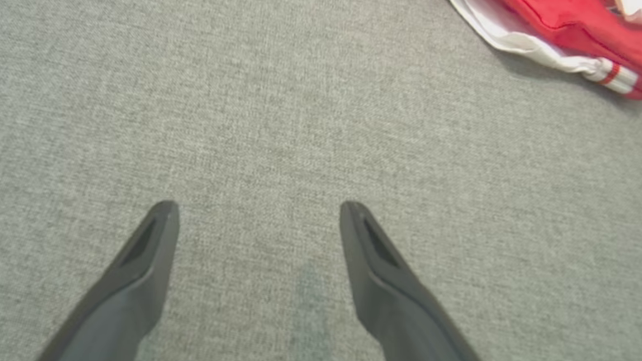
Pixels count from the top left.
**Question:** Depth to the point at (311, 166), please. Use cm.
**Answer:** ~13.9cm

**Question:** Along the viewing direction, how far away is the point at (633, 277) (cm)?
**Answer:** ~16.1cm

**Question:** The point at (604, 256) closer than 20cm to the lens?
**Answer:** yes

